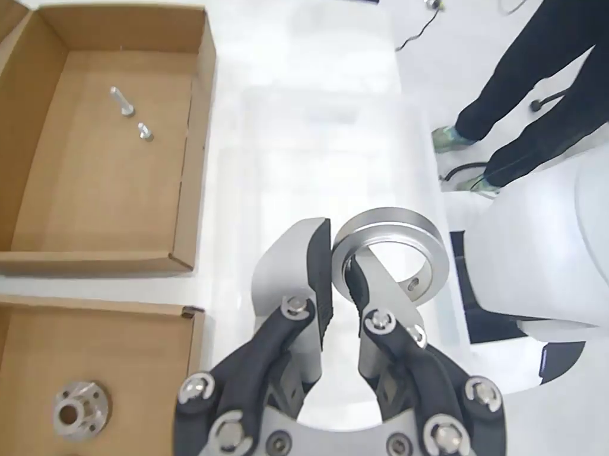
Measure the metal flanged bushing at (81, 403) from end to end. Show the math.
Physical size ≈ 5.4 cm
Edge pixels: (81, 381), (81, 439)
Size in the image = 439 − 381 = 58 px
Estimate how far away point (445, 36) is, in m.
1.564
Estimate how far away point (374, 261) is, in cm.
12.2
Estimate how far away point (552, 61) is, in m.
0.790
